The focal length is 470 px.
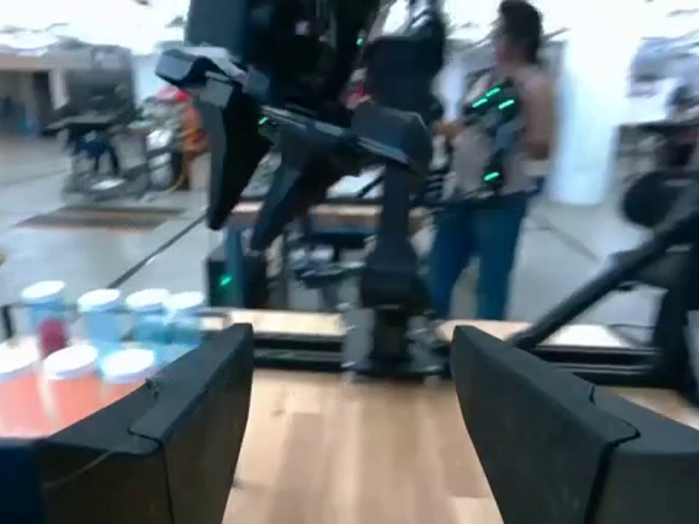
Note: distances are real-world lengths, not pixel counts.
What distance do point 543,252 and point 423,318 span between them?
349.9 centimetres

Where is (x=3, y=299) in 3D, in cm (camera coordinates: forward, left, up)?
(274.0, 212.6, -22.8)

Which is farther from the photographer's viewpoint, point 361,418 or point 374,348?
point 374,348

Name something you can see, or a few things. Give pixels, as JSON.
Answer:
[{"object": "person", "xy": [500, 160]}]

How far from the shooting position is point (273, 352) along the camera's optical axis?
2.128 feet

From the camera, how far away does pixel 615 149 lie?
4.823m

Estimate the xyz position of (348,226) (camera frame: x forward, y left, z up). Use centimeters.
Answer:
(162.4, 0.6, 12.2)

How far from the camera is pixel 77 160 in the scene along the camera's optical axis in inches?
200.58

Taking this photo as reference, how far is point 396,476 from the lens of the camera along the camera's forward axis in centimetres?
46.2

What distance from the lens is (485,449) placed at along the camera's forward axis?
93 millimetres

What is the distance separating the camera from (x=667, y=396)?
61.1 centimetres

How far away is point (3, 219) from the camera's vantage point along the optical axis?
4.213m

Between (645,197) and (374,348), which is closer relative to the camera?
(374,348)

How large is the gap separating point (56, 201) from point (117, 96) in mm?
1309

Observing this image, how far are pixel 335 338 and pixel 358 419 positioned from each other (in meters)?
0.170

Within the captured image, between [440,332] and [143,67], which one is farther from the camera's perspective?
[143,67]

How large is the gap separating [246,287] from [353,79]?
1.672 metres

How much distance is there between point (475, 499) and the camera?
1.440 feet
